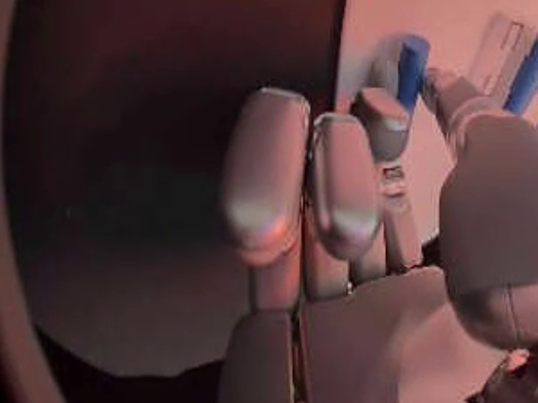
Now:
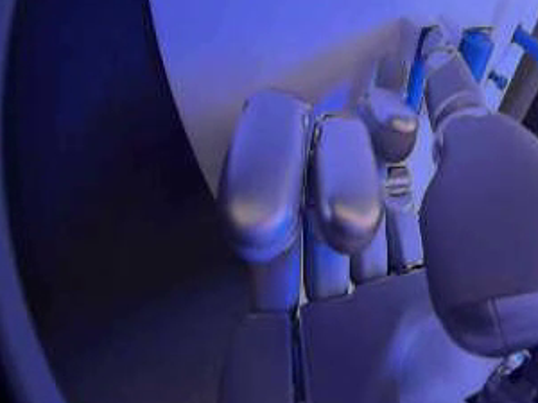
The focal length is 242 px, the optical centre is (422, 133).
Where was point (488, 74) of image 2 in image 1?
out of view
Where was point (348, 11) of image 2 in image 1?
out of view
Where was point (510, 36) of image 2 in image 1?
out of view
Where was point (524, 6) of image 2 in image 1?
out of view
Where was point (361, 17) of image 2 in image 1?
out of view
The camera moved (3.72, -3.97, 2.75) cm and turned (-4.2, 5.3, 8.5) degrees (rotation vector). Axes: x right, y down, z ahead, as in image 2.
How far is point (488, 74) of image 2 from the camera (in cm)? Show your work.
Same point in image 1: out of view, so can't triangulate
Depth ≈ 25.1 cm
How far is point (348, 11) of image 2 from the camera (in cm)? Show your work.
Same point in image 1: out of view, so can't triangulate
Depth ≈ 9.9 cm
